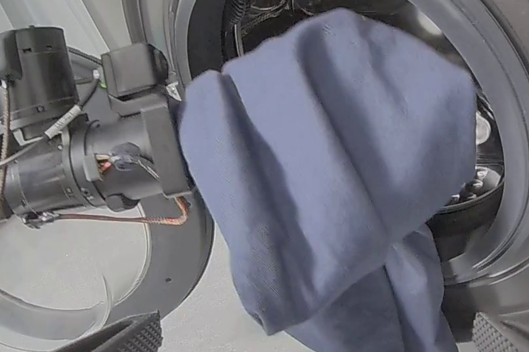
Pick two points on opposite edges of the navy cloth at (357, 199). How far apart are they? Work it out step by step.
Physical size ≈ 12.2 cm
Opposite edges: (201, 194), (444, 203)
Size in pixels = √((444 − 201)² + (203 − 194)²) = 243 px
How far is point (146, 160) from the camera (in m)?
0.190
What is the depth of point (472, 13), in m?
0.133
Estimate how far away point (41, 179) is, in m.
0.186
